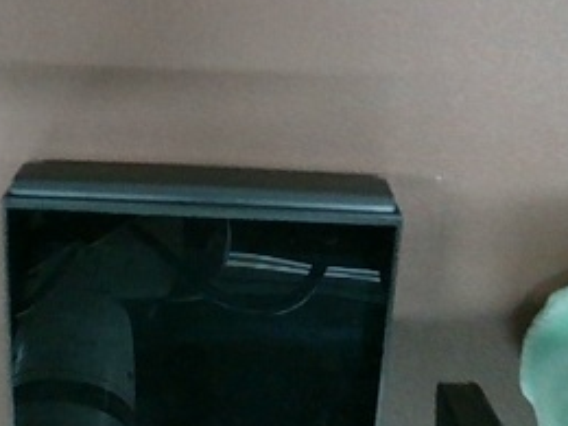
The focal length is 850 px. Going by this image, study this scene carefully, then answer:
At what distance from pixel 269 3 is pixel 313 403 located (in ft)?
0.253

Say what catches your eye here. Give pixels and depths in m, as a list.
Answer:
- phone [202, 363]: 0.165 m

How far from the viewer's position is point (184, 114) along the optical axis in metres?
0.158

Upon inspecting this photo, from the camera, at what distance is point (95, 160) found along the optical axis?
16.0 cm

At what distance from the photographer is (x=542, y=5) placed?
5.99 inches

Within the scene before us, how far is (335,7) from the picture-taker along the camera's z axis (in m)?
0.151

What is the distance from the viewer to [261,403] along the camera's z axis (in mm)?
169

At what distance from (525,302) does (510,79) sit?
0.047 meters

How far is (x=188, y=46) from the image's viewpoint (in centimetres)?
15.2

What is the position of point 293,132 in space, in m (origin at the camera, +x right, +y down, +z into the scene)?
(0.002, -0.015, 0.160)

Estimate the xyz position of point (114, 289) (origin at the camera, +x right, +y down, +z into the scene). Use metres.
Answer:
(-0.031, 0.014, 0.158)

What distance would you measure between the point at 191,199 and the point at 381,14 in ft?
0.158

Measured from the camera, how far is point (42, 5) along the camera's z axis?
0.485 ft

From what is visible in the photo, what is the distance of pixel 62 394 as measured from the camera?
0.545ft

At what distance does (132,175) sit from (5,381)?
0.055 m

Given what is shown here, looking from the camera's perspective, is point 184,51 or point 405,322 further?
point 405,322

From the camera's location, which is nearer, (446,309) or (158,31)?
(158,31)
